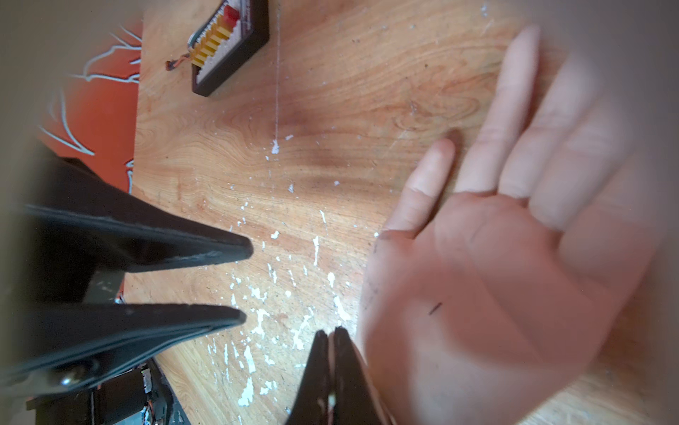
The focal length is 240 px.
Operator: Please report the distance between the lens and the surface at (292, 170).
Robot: Estimated at 21.0 cm.
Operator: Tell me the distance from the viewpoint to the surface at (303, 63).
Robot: Close to 20.6 cm.
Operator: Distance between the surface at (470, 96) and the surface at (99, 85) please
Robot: Approximately 78.9 cm.
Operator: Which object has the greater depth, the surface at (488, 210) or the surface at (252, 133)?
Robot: My answer is the surface at (252, 133).
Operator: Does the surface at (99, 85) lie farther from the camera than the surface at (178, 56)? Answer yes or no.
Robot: Yes.
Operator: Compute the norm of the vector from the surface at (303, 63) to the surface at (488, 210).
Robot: Roughly 18.1 cm.
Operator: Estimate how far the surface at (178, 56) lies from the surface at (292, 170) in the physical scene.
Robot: 37.3 cm or so.
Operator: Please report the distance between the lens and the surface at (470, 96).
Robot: 12.3 cm.
